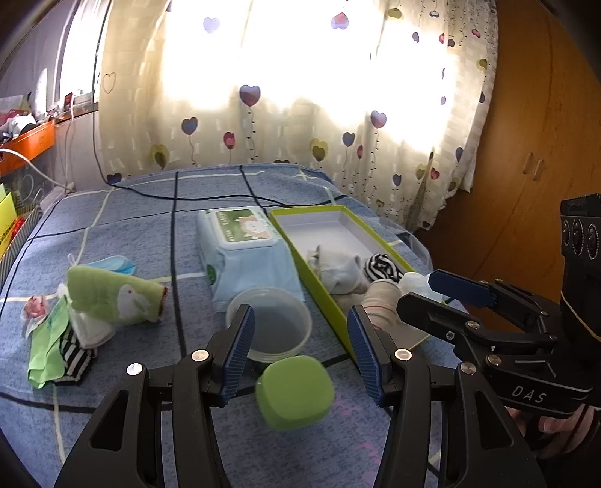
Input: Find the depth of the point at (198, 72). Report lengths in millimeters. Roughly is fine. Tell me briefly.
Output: I'd say 392 mm.
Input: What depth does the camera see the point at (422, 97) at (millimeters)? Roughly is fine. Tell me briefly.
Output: Estimated at 615 mm.
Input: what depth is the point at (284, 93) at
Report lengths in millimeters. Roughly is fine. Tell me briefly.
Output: Its depth is about 510 mm.
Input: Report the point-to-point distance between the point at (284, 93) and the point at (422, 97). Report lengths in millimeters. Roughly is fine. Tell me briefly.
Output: I'd say 521 mm.
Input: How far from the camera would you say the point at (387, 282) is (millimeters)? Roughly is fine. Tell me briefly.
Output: About 249 mm from the camera.
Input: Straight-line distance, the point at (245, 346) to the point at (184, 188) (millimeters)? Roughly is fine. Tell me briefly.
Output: My estimate is 452 mm.
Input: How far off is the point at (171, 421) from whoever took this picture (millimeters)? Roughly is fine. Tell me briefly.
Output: 134 mm.
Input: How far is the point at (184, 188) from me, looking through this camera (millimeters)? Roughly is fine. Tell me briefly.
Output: Somewhere near 445 mm.
